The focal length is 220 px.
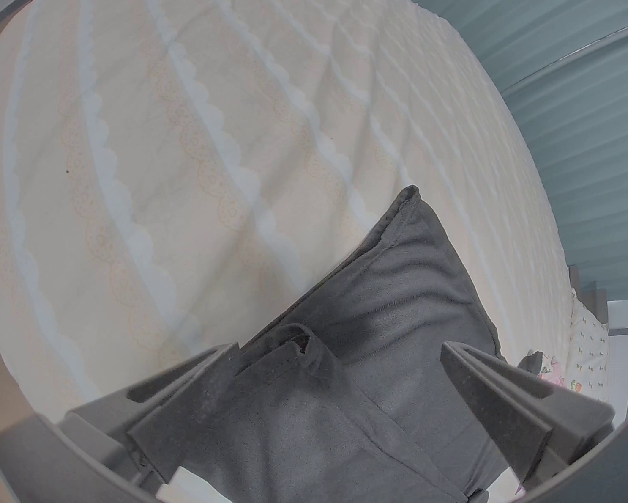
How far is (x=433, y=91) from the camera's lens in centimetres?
28.6

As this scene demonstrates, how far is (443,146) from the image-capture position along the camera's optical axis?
0.26m

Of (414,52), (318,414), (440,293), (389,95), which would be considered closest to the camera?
(318,414)

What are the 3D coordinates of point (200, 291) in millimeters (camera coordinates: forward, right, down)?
(123, -67, 24)

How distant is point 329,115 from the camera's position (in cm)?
17.7

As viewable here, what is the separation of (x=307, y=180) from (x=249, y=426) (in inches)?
6.79

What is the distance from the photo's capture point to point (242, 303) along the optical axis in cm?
13.2

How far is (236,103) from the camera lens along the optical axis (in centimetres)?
14.5

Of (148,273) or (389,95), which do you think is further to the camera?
(389,95)

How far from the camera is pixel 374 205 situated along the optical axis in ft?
0.60

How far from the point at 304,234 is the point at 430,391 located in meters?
0.20

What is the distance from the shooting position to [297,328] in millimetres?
138

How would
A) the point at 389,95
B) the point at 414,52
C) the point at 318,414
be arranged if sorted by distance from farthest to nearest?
the point at 414,52 → the point at 389,95 → the point at 318,414

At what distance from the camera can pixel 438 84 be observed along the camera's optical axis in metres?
0.30

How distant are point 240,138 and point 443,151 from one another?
266 millimetres

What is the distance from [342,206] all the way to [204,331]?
0.13 m

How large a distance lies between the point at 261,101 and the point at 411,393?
0.929 ft

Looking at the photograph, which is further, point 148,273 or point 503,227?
point 503,227

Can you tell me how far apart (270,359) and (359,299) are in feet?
0.25

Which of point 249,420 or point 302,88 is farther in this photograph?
point 302,88

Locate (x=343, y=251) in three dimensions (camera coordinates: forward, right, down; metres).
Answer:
(0.165, 0.022, 0.000)

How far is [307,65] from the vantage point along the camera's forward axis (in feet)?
0.58

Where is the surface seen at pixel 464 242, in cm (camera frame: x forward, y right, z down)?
(24.1, 19.1, -1.0)
